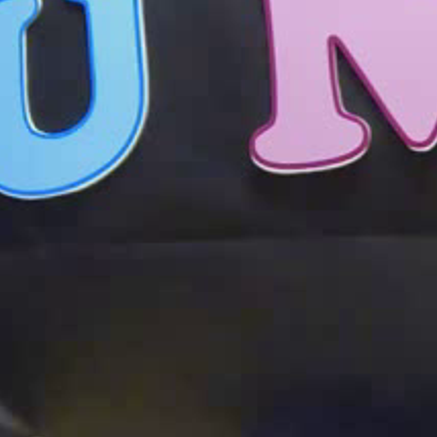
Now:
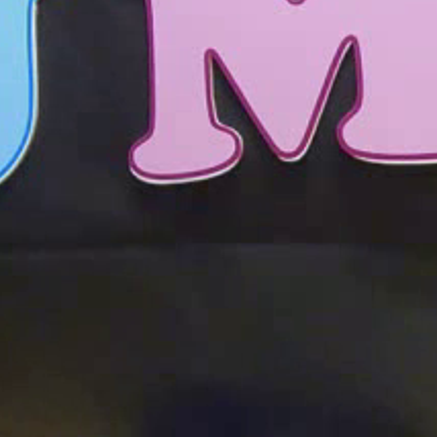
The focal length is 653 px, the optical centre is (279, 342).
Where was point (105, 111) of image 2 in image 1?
[218, 99]
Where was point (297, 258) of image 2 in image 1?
[428, 250]
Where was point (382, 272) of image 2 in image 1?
out of view
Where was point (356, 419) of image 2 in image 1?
out of view
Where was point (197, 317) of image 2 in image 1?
[322, 310]
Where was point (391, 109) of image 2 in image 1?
out of view
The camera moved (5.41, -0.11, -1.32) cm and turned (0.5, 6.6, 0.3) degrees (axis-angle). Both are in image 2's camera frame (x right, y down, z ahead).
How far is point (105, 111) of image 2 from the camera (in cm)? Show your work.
Match in image 1: (218, 99)
Lens distortion: too large to triangulate
Depth by eye ≈ 67.0 cm
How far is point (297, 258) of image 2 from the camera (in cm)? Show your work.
Match in image 1: (428, 250)
Lens distortion: too large to triangulate
Depth by eye ≈ 63.8 cm
